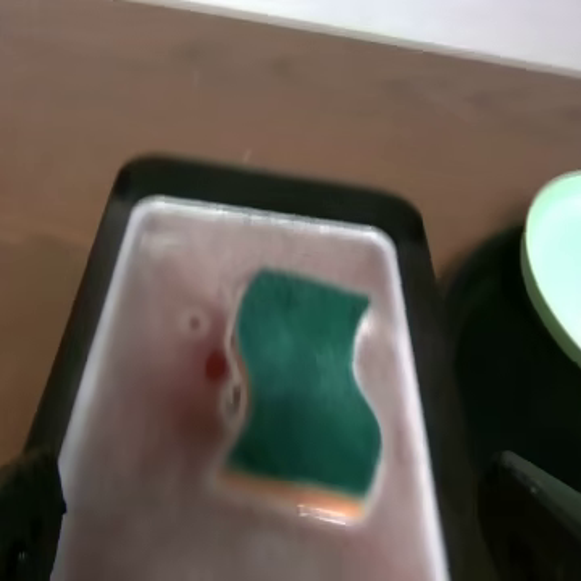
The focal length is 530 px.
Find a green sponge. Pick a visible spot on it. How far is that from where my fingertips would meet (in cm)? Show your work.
Where the fingertips would meet: at (268, 477), depth ≈ 9.5 cm
Green sponge: at (309, 444), depth ≈ 24.9 cm
Forward = object depth − fingertip depth = 24.9 − 9.5 = 15.4 cm
Right of the fingertips ≈ 1.8 cm
Down from the fingertips ≈ 3.9 cm
Distance = √(forward² + right² + down²) = √(15.4² + 1.8² + 3.9²) = 16.0 cm
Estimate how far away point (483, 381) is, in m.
0.301
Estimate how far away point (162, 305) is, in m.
0.286
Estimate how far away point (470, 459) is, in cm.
26.3
